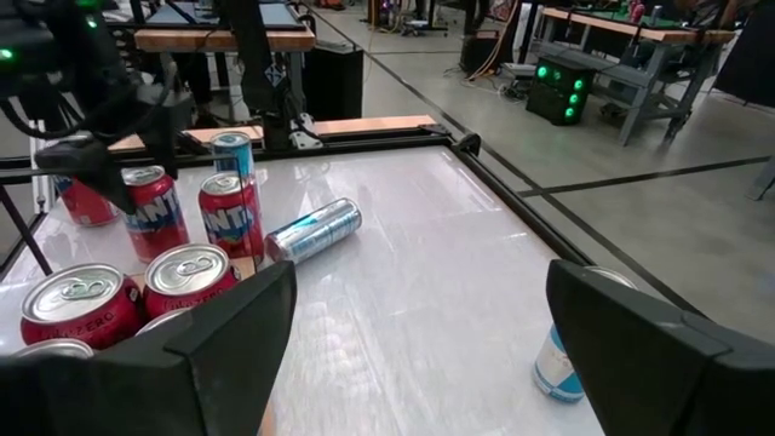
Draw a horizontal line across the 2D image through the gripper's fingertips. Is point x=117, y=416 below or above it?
Below
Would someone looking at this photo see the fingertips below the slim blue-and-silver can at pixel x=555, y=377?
No
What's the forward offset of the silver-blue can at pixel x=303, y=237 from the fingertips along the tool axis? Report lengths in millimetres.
About 367 millimetres
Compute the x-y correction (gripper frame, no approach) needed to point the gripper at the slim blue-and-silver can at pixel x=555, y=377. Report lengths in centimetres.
Right: 15.2 centimetres / down: 22.0 centimetres
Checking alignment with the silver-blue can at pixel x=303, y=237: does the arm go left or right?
Left
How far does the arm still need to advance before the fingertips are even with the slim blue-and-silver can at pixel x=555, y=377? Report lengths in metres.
About 0.202 metres
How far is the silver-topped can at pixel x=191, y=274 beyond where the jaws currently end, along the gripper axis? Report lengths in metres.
About 0.145 metres
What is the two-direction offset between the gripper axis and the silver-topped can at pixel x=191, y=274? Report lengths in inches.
Left: 5.7 inches / down: 3.0 inches
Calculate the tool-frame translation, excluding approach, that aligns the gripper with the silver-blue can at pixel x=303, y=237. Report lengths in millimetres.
Left: 117 millimetres / down: 147 millimetres
